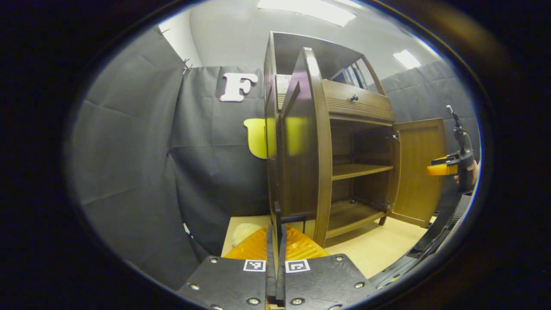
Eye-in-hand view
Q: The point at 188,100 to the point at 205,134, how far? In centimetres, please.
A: 16.6 cm
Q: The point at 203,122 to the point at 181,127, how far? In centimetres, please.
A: 8.4 cm
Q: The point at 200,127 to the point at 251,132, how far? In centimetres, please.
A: 17.1 cm
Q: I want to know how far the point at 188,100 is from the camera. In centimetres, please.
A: 37.5 cm
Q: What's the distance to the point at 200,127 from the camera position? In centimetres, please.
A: 39.1 cm
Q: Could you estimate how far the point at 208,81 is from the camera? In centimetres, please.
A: 38.7 cm
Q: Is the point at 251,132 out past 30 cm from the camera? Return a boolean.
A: true
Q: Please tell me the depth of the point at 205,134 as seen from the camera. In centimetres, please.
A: 39.6 cm
